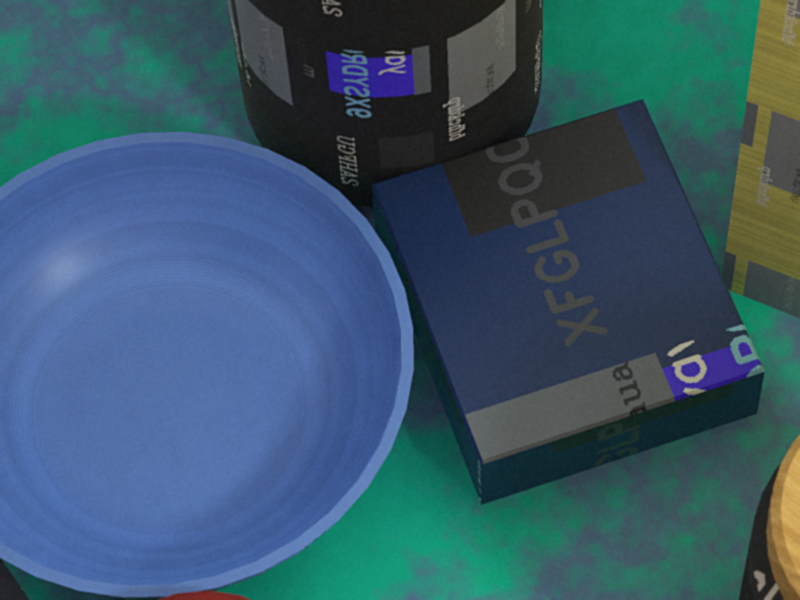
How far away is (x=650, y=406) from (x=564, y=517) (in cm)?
3.8

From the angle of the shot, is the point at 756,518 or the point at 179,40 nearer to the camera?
the point at 756,518

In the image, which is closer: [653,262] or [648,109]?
[653,262]

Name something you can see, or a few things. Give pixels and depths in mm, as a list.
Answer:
- box (566, 301): 727 mm

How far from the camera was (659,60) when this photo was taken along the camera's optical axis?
2.589 feet

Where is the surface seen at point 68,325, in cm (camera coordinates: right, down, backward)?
(-8.6, 0.7, -75.3)

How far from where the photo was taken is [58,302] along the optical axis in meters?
0.753

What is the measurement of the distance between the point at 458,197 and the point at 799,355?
9.7 cm

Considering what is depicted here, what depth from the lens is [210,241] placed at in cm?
75.6

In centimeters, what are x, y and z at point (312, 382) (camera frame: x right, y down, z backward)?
(-2.2, 2.1, -74.2)

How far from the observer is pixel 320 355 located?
74.3cm

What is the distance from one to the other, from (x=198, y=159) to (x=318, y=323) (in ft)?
0.172

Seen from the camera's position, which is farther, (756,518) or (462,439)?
(462,439)

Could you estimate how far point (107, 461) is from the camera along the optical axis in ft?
2.414

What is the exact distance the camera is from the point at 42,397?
0.745m

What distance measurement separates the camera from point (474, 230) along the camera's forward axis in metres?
0.737

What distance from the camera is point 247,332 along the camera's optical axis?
75.1 centimetres

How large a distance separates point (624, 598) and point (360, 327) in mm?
96
